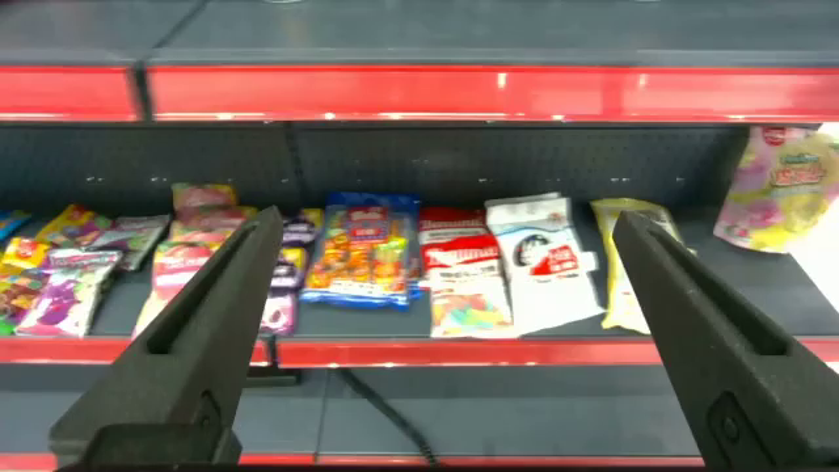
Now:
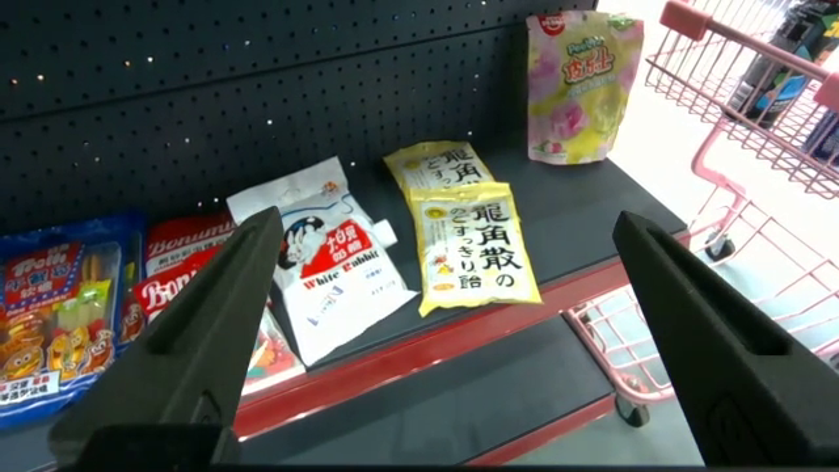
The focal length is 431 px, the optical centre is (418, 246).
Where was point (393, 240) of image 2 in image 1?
[595, 268]
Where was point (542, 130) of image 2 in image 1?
[734, 215]
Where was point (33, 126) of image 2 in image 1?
[392, 134]
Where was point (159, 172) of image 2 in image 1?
[441, 175]
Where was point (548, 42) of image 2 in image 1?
[766, 150]
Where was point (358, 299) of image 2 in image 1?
[562, 301]
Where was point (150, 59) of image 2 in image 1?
hidden
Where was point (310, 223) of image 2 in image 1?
[538, 239]
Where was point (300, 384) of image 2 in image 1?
[513, 344]
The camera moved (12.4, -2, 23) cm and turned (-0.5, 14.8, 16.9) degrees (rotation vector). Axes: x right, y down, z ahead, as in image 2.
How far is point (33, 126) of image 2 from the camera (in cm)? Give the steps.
Match in image 1: (392, 134)
Lens distortion: small
With the camera's turn undone = (392, 134) rotated by (0.5, -14.8, -16.9) degrees = (242, 153)
Shift in x = 242 - 33 = 209 px
Pixels from centre = 242 - 418 = -176 px
Depth = (focal length * move right - pixels from centre * move ahead) / shift = (431 * 12.4 - (-176) * 23) / 209 = (5344.4 - (-4048)) / 209 = 9392.4 / 209 = 44.9 cm
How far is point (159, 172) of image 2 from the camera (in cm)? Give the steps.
Match in image 1: (441, 175)
Lens distortion: small
With the camera's turn undone = (441, 175) rotated by (0.5, -14.8, -16.9) degrees = (307, 182)
Shift in x = 307 - 159 = 148 px
Pixels from centre = 307 - 418 = -111 px
Depth = (focal length * move right - pixels from centre * move ahead) / shift = (431 * 12.4 - (-111) * 23) / 148 = (5344.4 - (-2553)) / 148 = 7897.4 / 148 = 53.4 cm
